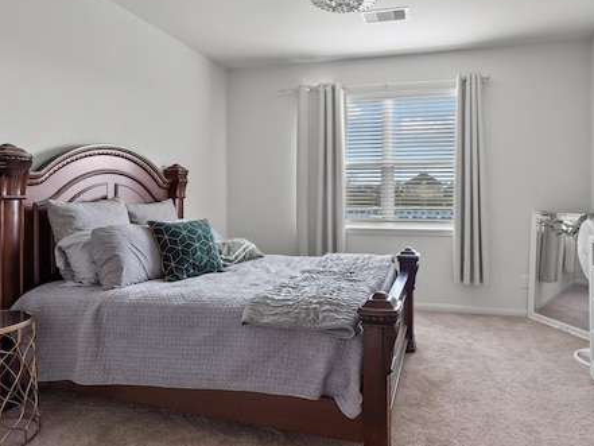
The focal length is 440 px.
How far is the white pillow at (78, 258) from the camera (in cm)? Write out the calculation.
Opposite edges: (83, 230), (83, 285)
Actual size ~ 29.6 cm
Size in pixels = 285 - 230 = 55 px
Depth = focal length * actual size / size in pixels = 440 * 29.6 / 55 = 236.8 cm
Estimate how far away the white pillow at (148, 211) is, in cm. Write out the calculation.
Opposite edges: (128, 215), (176, 209)
Actual size ~ 34.9 cm
Size in pixels = sqrt((176 - 128)**2 + (215 - 209)**2) = 48 px
Depth = focal length * actual size / size in pixels = 440 * 34.9 / 48 = 319.9 cm
